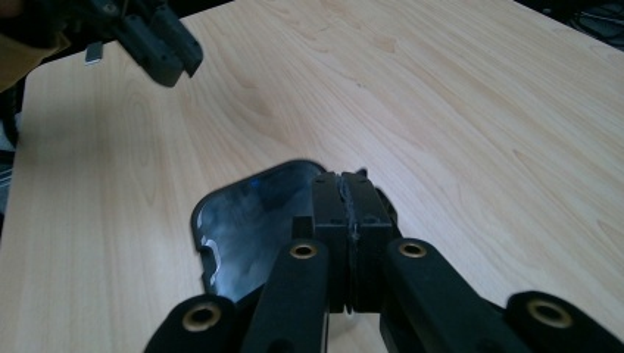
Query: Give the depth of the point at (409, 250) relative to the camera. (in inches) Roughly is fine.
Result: The point at (409, 250) sits about 3 inches away.
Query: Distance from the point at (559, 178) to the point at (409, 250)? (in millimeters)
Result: I get 243 millimeters.
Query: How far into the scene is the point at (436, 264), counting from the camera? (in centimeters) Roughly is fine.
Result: The depth is 7 centimeters.
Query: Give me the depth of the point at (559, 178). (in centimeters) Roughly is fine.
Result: About 25 centimeters from the camera.
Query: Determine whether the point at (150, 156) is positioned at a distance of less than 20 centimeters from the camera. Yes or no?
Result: no
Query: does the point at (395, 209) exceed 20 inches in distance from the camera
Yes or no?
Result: no
